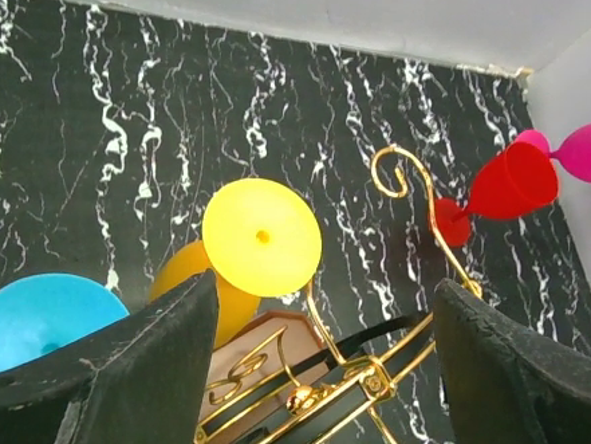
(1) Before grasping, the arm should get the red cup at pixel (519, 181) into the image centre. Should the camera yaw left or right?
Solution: right
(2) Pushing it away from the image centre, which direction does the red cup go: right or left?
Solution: right
